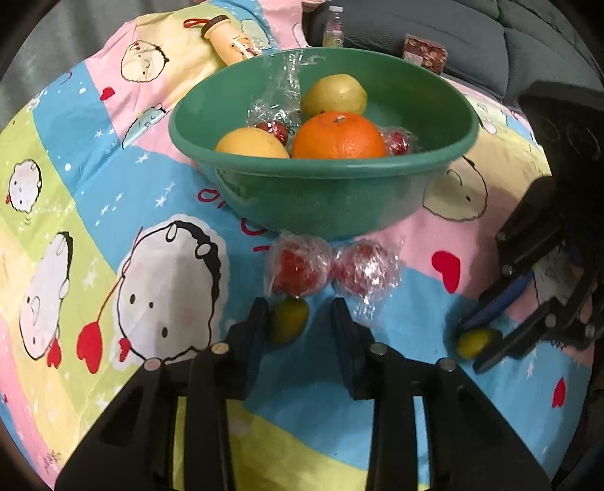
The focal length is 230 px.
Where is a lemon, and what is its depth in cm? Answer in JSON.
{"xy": [290, 314], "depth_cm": 10.8}
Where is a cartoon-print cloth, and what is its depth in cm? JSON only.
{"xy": [127, 261], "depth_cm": 14.5}
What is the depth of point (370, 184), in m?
0.083
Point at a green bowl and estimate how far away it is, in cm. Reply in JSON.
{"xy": [355, 196], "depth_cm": 9.0}
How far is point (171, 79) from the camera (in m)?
0.274
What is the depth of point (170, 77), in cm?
27.0
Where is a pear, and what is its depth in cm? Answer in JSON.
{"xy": [334, 93], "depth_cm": 16.8}
